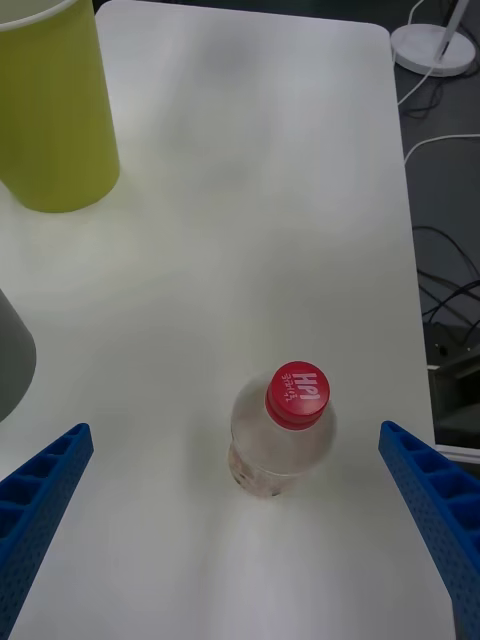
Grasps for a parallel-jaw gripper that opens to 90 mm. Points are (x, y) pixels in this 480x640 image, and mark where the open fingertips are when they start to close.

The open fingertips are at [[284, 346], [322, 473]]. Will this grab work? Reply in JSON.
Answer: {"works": true}

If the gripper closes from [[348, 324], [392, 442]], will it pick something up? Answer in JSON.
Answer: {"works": false, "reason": "misses"}

